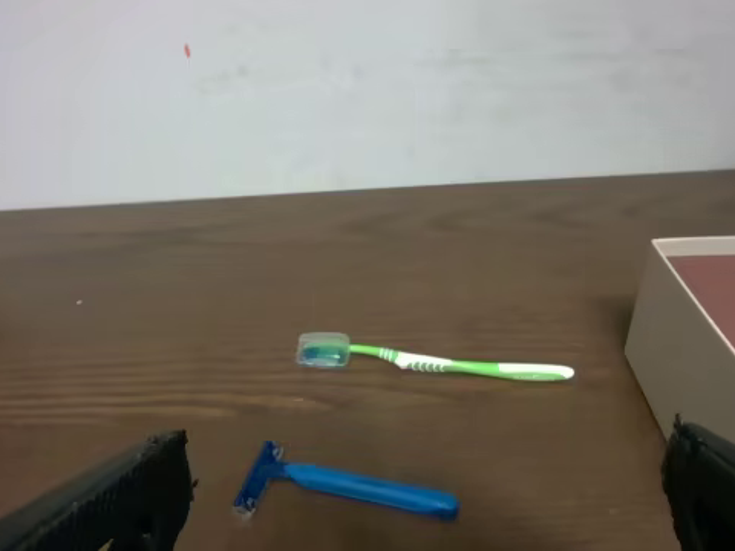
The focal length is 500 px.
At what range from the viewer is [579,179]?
1.915ft

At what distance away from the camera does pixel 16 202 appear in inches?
24.63

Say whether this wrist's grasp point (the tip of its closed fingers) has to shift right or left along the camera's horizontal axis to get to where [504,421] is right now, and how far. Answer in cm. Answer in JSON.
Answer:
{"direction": "right", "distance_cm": 7.6}

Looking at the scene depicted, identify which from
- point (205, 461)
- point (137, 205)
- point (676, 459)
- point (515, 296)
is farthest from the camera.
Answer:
point (137, 205)

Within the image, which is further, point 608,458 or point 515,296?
point 515,296

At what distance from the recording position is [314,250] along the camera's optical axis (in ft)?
1.623

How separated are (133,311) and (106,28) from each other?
295 millimetres

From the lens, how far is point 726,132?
552 millimetres

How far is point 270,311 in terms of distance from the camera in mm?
415

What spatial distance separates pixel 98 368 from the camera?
0.376m

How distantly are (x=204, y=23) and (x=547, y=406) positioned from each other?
0.479 metres

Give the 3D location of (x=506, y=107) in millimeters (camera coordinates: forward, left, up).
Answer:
(546, -156, 189)

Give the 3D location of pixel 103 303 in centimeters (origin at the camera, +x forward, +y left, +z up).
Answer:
(44.5, 22.3, -2.4)

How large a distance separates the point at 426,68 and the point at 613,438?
0.410m

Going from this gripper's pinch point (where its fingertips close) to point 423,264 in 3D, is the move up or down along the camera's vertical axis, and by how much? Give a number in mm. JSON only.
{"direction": "up", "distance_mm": 45}

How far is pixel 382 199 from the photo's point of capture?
57.9cm

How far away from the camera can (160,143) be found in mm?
581

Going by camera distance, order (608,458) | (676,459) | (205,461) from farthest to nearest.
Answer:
(205,461) → (608,458) → (676,459)

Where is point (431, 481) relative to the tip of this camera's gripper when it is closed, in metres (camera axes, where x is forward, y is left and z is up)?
(0.175, -0.027, -0.079)

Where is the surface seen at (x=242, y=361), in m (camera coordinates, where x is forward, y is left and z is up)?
(0.368, 0.089, -0.062)

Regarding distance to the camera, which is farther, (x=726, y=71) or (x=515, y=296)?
(x=726, y=71)

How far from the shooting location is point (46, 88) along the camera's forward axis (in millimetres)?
551

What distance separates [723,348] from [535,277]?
0.206 meters

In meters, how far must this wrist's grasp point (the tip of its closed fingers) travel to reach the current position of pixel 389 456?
0.204

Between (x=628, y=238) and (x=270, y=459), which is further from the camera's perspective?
(x=628, y=238)

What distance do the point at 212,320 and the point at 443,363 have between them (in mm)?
192

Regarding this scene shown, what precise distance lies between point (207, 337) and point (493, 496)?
0.243 m
